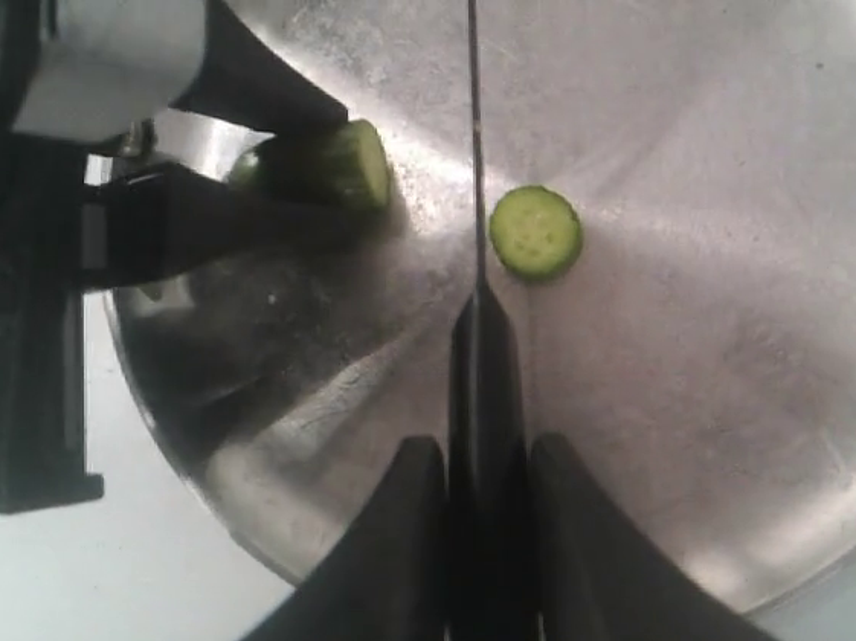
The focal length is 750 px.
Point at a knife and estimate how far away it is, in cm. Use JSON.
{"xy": [484, 383], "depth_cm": 12.3}
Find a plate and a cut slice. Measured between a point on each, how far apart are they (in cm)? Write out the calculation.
Plate: pixel (717, 397), depth ≈ 22.9 cm
Cut slice: pixel (534, 232), depth ≈ 22.7 cm
Difference in the image plane ≈ 7.5 cm
Depth difference = 22.9 - 22.7 = 0.2 cm
Straight-line distance = √(difference in the image plane² + depth difference²) = √(7.5² + 0.2²) = 7.5 cm
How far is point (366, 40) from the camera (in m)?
0.277
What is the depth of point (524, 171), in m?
0.254
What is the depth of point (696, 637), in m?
0.068
